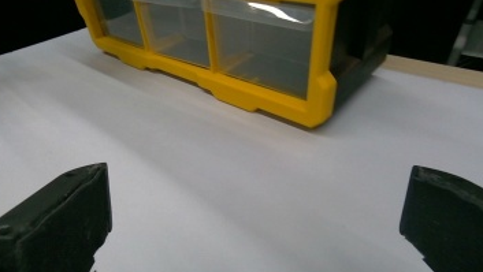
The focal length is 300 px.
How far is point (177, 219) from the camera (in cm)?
20.8
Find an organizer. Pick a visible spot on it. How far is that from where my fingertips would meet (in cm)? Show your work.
Where the fingertips would meet: at (248, 167), depth: about 11.2 cm
Organizer: at (281, 47), depth: about 25.7 cm
Ahead = object depth - fingertip depth = 25.7 - 11.2 = 14.5 cm
Right of the fingertips: about 4.0 cm
Down from the fingertips: about -9.6 cm
Straight-line distance = sqrt(ahead^2 + right^2 + down^2) = sqrt(14.5^2 + 4.0^2 + (-9.6)^2) = 17.8 cm
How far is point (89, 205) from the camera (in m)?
0.076
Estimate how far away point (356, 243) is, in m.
0.180
